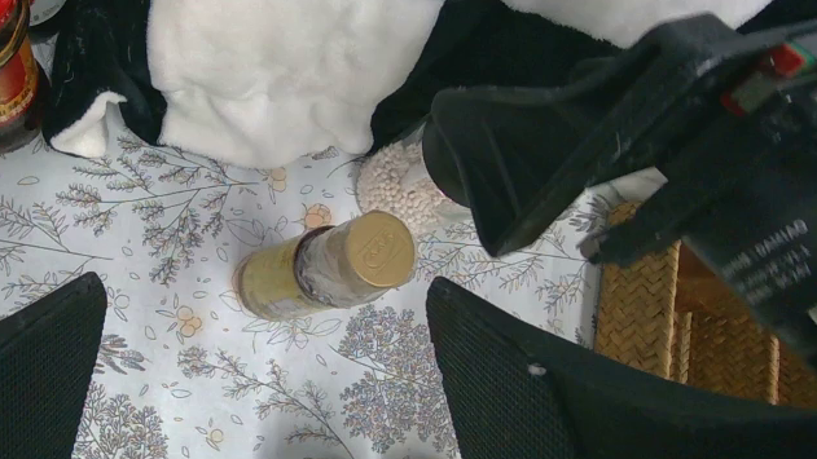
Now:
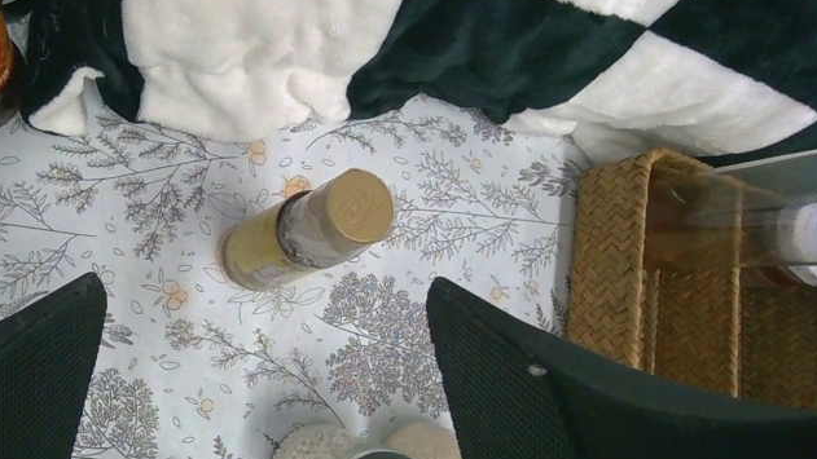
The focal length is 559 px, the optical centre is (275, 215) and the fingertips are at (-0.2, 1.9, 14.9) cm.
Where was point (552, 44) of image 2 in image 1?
[584, 81]
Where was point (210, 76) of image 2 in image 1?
[233, 102]
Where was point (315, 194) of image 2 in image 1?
[334, 234]
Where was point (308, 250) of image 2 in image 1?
[325, 289]
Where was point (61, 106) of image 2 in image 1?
[83, 129]
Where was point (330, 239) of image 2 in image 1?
[348, 282]
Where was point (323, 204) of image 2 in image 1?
[342, 245]
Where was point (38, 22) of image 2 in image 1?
[64, 45]
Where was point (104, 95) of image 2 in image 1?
[126, 118]
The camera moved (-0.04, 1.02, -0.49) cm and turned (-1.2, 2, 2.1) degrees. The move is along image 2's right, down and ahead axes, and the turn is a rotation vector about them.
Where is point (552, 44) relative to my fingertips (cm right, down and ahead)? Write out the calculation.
Same point in image 1: (584, 81)
Lens distortion: small
Without the rotation = (584, 81) rotated by (1.2, -2, -2.1) degrees = (555, 60)
Parallax in y = 60 − 44 = 16 px
Pixels from centre = 60 − 215 = -155 px
Depth = (focal length × move down − pixels from centre × move ahead) / parallax = (559 × 1.02 − (-155) × (-0.49)) / 16 = (570.18 − 75.95) / 16 = 494.23 / 16 = 30.9 cm
Right of the camera ≈ 15.4 cm
Down from the camera ≈ -9.6 cm
Offset = (right, down, depth) − fingertips = (15.4, -9.6, 30.9) − (-0.2, 1.9, 14.9) = (15.6, -11.5, 16.0) cm
If I closed now, would that point be between the fingertips? no
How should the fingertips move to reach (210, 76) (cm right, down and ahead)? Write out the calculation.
Same point in image 1: (233, 102)
Lens distortion: small
Without the rotation = (233, 102) rotated by (1.2, -2, -2.1) degrees = (209, 91)
Parallax in y = 91 − 76 = 15 px
Pixels from centre = 91 − 215 = -124 px
Depth = (focal length × move down − pixels from centre × move ahead) / parallax = (559 × 1.02 − (-124) × (-0.49)) / 15 = (570.18 − 60.76) / 15 = 509.42 / 15 = 34.0 cm
Right of the camera = (x − centre x) × depth / focal length = (210 − 275) × 34.0 / 559 = -4.0 cm
Down from the camera = (y − centre y) × depth / focal length = (76 − 215) × 34.0 / 559 = -8.5 cm
Offset = (right, down, depth) − fingertips = (-4.0, -8.5, 34.0) − (-0.2, 1.9, 14.9) = (-3.8, -10.4, 19.1) cm
If I closed now, would that point be between the fingertips? no
